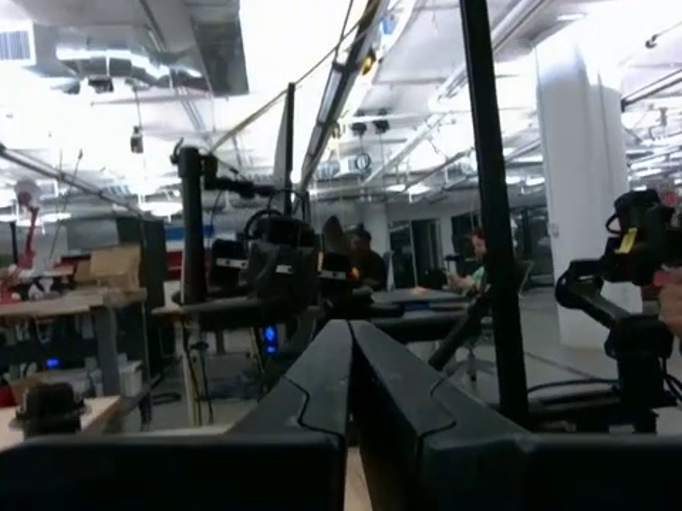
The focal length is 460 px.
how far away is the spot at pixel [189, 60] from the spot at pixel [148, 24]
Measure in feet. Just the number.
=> 1.4
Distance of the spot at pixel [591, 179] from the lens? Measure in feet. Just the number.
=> 13.1
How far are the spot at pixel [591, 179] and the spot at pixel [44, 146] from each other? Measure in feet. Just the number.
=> 16.3
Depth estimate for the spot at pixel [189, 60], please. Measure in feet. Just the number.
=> 11.8
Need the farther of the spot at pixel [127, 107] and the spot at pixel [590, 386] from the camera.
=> spot at pixel [127, 107]
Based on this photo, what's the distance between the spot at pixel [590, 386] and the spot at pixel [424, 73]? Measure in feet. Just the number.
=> 13.0
